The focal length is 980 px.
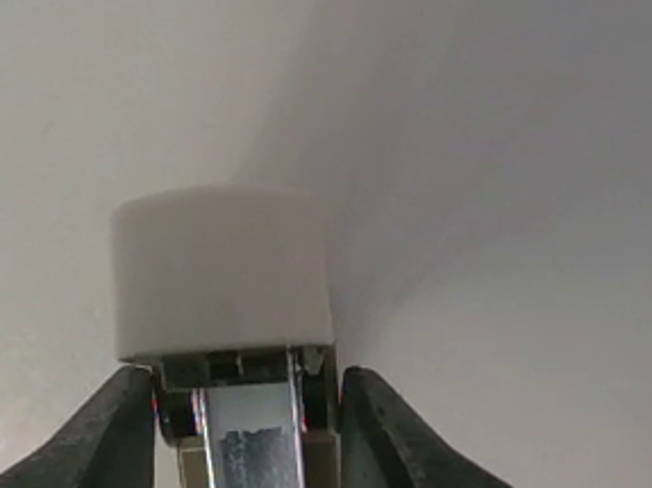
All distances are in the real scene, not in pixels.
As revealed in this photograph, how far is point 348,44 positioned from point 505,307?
5.2 centimetres

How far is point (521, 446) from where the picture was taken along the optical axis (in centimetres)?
17.6

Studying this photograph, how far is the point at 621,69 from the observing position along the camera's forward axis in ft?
0.512

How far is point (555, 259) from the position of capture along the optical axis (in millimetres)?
165

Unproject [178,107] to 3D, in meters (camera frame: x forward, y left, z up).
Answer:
(0.153, 0.023, 0.021)

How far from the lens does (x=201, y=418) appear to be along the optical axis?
0.491ft

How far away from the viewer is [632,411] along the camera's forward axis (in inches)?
6.91

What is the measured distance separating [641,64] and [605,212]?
0.024 m

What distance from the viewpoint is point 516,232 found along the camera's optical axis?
163 mm

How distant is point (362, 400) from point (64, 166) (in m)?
0.064

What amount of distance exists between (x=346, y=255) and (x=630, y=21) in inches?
2.24

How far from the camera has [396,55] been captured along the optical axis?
153 millimetres

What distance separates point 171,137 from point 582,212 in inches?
2.67

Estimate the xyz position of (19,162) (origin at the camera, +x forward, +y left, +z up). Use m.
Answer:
(0.154, 0.049, 0.013)

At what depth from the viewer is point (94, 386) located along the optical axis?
0.167 m

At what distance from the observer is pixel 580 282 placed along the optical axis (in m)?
0.167

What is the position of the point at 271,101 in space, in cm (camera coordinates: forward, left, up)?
(15.4, 0.9, 2.2)

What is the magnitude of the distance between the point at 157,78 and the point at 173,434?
0.183ft
